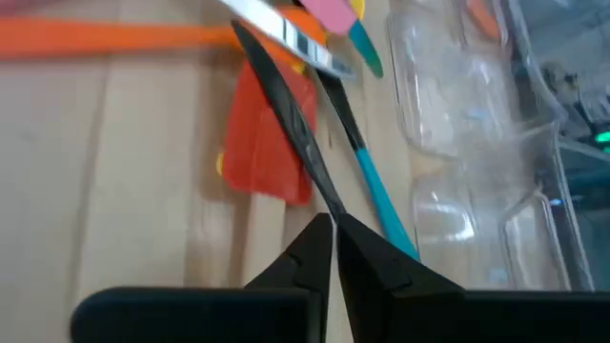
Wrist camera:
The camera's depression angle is 56 degrees.
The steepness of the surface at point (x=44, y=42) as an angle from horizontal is 11 degrees.
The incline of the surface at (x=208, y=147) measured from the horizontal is 0 degrees.
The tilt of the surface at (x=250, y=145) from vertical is 81 degrees.
